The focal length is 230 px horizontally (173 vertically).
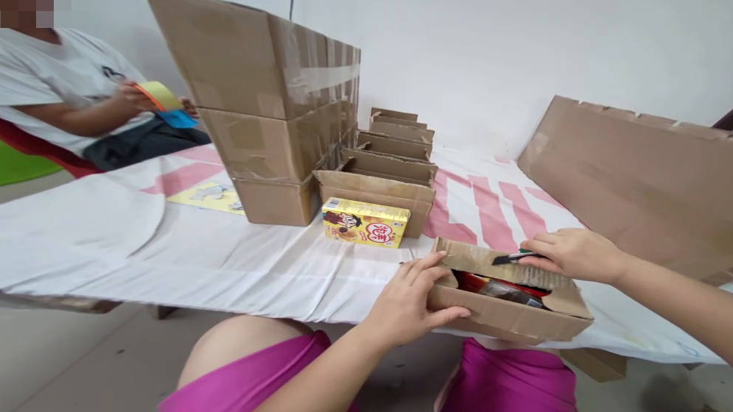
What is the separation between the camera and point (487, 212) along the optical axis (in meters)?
0.635

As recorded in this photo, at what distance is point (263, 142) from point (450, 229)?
1.440 ft

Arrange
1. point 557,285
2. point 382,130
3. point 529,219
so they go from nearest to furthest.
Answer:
point 557,285 < point 529,219 < point 382,130

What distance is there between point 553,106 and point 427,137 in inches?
24.42

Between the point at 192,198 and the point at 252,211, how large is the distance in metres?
0.208

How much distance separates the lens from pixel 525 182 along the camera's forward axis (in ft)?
2.871

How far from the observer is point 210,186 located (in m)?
0.698

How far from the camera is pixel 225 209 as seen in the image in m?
0.618

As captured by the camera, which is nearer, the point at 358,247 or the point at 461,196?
the point at 358,247

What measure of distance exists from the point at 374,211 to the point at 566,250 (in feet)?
1.043

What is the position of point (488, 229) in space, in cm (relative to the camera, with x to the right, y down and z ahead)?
(32.7, 8.3, 56.5)

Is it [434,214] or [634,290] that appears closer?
[634,290]

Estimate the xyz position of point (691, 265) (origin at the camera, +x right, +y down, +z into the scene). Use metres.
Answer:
(0.758, 0.188, 0.353)

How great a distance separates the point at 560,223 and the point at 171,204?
1.008 meters

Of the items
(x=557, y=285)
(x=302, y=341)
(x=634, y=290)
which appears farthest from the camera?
(x=302, y=341)

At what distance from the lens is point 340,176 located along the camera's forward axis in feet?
1.428

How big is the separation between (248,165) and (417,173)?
0.951ft

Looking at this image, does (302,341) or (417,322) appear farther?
(302,341)

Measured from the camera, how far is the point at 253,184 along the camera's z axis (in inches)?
18.88

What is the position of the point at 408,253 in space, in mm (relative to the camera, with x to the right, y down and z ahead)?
(89, 134, 486)

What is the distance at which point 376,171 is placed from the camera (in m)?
0.514

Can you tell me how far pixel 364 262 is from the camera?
1.540 feet

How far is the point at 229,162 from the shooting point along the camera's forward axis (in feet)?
1.472
